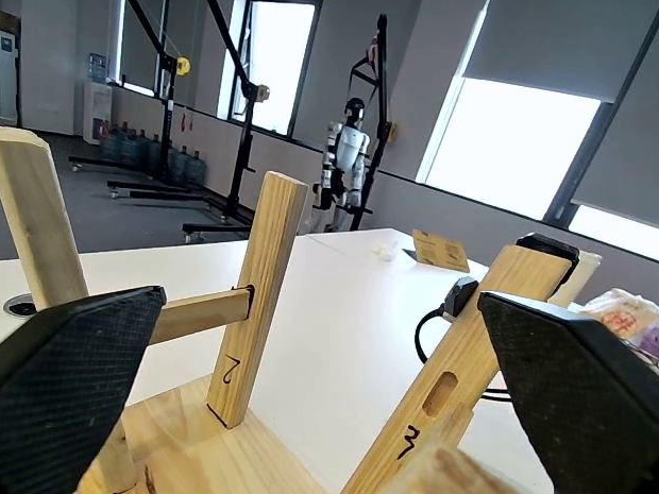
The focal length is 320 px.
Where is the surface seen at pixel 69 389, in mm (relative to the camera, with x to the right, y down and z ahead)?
(-51, 28, 61)

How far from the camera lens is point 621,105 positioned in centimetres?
195.2

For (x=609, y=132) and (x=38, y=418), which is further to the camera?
(x=609, y=132)

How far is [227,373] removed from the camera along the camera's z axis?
0.797 feet

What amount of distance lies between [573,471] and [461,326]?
0.130 m

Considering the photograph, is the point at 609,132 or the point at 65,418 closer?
the point at 65,418

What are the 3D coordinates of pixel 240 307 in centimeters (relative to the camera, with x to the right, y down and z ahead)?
(-5.8, 4.0, 20.8)

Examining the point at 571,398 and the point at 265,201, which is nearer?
the point at 571,398

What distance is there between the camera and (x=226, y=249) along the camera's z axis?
27.08 inches

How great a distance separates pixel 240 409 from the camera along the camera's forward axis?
25.3 centimetres

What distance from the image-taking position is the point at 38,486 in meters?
0.054

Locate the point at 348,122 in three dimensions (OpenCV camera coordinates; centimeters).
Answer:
(11.8, -78.8, 212.2)

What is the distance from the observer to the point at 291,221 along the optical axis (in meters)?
0.198

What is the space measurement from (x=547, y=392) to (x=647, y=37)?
276.9 cm

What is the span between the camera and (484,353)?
17.5 centimetres

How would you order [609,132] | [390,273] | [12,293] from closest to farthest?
[12,293] < [390,273] < [609,132]

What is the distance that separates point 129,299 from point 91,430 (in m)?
0.030

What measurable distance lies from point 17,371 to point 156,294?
0.127 feet

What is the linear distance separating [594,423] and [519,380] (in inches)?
0.78

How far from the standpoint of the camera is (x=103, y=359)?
70mm

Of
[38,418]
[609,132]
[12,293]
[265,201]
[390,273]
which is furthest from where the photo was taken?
[609,132]

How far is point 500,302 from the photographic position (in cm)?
8.9

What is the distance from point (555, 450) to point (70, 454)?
0.099 meters
